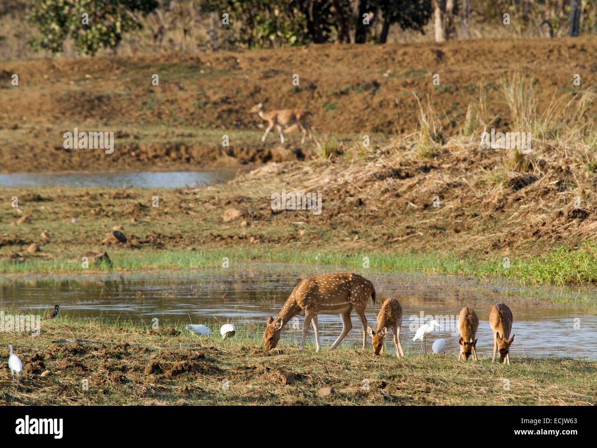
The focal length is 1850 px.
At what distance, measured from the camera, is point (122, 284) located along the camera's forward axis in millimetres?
27513

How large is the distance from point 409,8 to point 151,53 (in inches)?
548

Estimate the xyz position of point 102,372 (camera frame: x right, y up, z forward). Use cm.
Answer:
(-160, -121, 1508)

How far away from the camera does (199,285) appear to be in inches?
1073

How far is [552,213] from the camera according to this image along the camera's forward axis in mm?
31458

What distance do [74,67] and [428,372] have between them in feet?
176

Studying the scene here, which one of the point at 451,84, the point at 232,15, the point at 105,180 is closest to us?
the point at 105,180

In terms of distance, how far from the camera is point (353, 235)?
33720mm

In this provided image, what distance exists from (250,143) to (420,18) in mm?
18955

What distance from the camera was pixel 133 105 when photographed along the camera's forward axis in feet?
204

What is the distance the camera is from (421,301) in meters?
24.1

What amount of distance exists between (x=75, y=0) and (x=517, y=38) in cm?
1678

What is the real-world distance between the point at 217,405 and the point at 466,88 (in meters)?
48.6

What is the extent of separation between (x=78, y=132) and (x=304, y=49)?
600 inches

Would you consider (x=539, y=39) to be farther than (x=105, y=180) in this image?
Yes

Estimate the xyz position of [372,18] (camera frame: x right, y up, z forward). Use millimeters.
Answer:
(3069, 8463, 76254)

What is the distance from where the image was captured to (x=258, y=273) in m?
29.2

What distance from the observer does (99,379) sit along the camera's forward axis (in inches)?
581

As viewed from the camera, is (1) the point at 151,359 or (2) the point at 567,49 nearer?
(1) the point at 151,359

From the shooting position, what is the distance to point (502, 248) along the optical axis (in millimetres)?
30629

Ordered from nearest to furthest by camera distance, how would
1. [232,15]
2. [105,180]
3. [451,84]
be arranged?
[105,180] → [451,84] → [232,15]

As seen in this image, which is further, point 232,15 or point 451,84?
point 232,15

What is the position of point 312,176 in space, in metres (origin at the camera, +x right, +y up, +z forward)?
(0.30, 1.03, 40.44)
